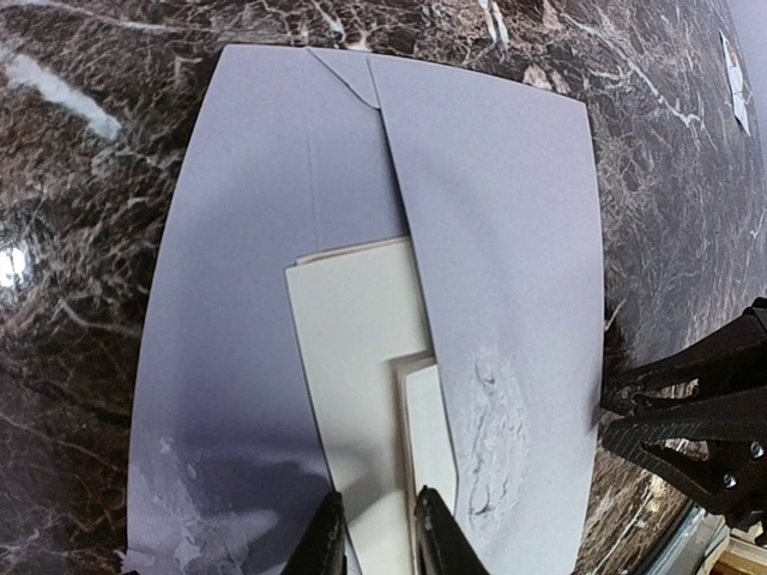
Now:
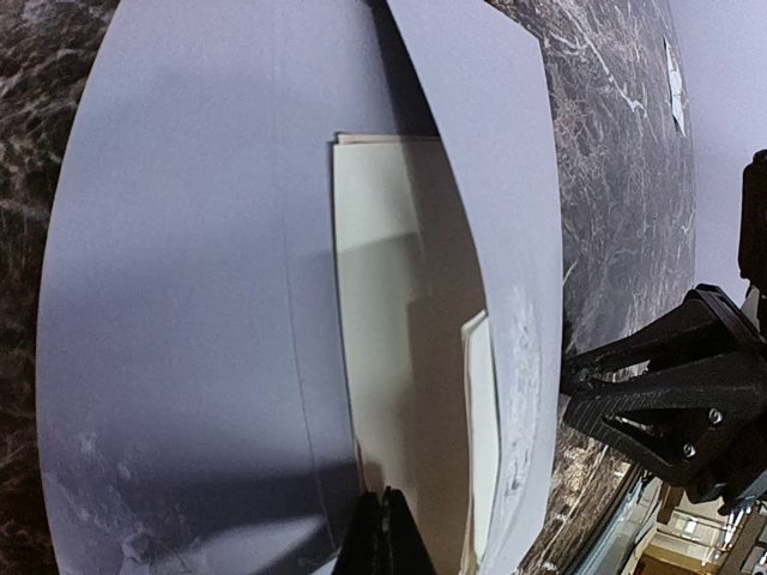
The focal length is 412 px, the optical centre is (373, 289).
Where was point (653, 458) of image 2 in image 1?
[692, 485]
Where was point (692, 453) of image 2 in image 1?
[732, 483]
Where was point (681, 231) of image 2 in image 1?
[750, 237]
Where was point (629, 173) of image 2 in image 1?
[685, 194]
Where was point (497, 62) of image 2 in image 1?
[532, 122]
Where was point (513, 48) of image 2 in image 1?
[549, 102]
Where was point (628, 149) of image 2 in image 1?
[683, 169]
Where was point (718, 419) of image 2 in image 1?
[759, 453]
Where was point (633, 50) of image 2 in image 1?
[685, 59]
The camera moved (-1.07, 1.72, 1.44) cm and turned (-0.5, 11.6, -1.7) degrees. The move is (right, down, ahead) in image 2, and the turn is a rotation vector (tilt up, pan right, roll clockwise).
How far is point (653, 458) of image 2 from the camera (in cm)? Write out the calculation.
Match in image 1: (692, 485)
Lens distortion: too large to triangulate
Depth by eye ≈ 13.7 cm
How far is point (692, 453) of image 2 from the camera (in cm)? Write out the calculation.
Match in image 1: (732, 483)
Lens distortion: too large to triangulate
Depth by eye ≈ 13.0 cm
